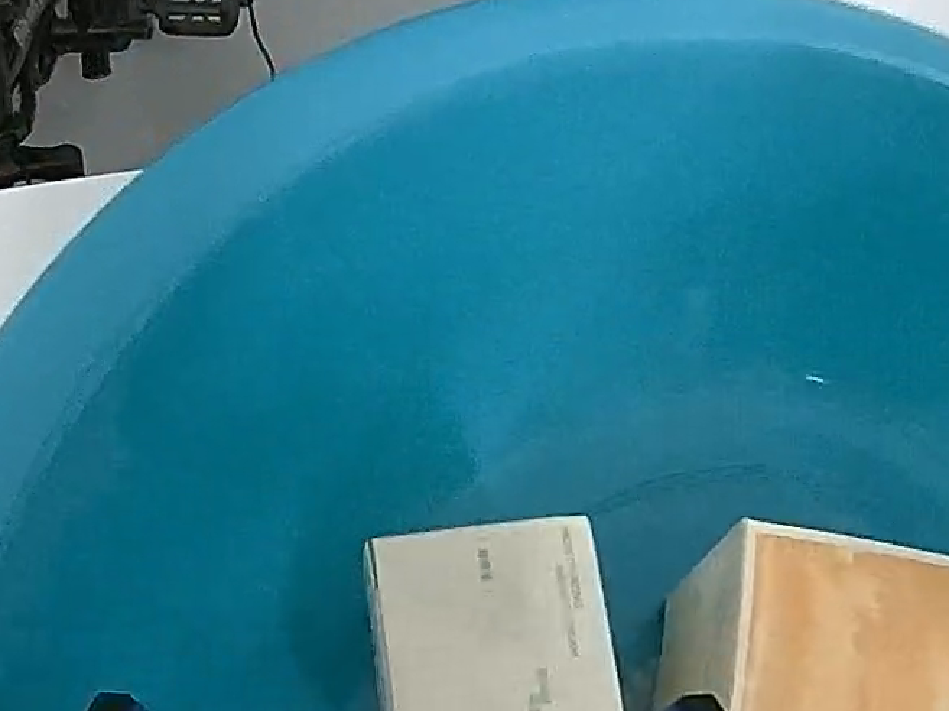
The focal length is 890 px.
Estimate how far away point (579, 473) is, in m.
0.221
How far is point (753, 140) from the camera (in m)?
0.180
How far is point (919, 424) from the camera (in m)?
0.220
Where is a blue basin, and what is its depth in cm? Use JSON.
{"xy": [676, 265], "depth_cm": 20.4}
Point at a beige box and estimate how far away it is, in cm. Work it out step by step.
Pixel: (499, 695)
Opposite edges: (378, 678), (611, 647)
Size in pixels = √((611 - 378)² + (678 - 647)²) = 235 px
True size ≈ 4.2 cm
Distance from the camera = focal length · true size / size in pixels = 890 · 4.2 / 235 = 15.9 cm
